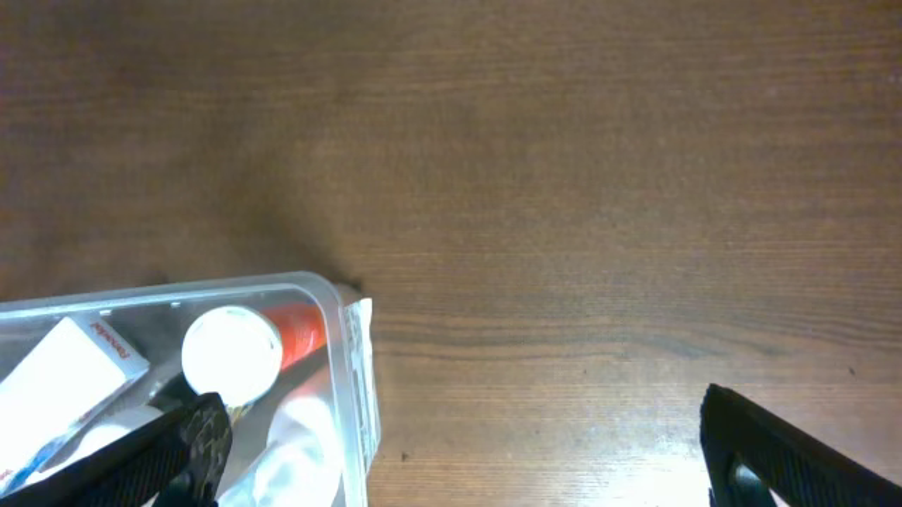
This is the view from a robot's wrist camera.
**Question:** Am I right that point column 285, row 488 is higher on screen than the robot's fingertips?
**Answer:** no

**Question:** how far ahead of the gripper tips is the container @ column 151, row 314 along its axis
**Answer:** 18.9 centimeters

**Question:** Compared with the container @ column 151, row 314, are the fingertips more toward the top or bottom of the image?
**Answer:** bottom

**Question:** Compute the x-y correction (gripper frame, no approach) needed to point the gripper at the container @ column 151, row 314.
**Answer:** 20.2 centimeters to the left, 9.5 centimeters down

